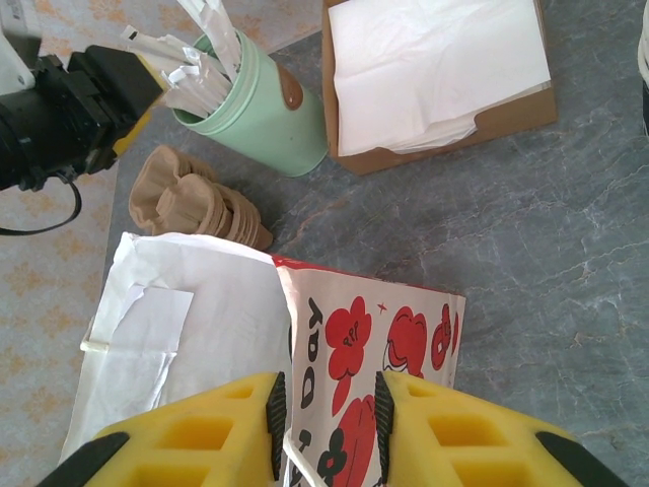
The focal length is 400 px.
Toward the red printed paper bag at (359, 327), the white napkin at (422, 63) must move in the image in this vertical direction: down.
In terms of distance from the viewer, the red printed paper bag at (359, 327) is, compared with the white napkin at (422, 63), closer.
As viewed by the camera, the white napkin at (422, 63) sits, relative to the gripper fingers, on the right.
